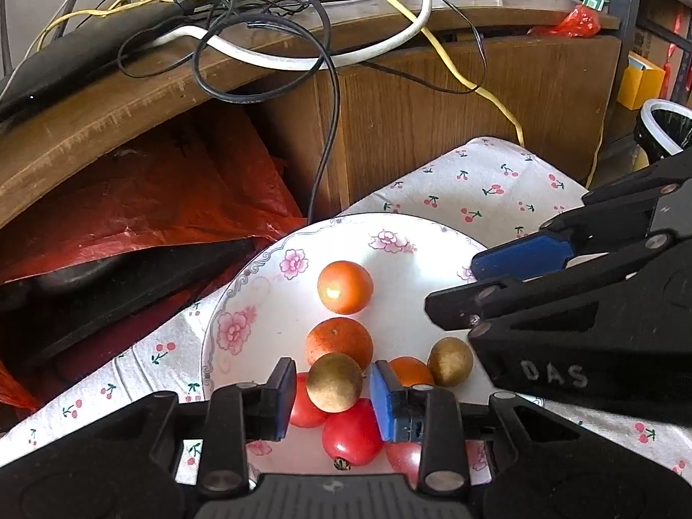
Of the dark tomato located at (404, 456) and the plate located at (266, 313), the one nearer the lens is the dark tomato.
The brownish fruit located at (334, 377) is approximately 1 in in width.
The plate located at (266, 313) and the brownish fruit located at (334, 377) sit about 3 in from each other.
